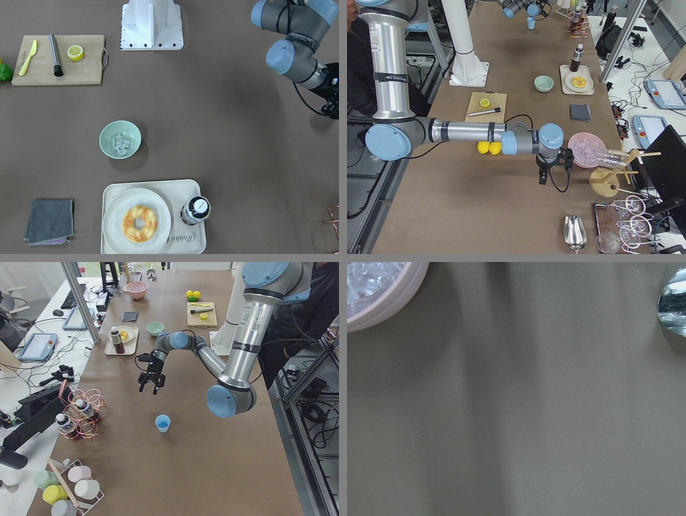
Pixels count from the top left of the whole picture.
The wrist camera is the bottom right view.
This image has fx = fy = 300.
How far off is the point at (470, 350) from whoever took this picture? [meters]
0.329

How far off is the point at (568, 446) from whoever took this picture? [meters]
0.321

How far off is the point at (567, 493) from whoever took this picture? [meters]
0.320

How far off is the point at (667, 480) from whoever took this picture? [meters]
0.313

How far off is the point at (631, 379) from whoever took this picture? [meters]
0.317

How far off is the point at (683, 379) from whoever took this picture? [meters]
0.314

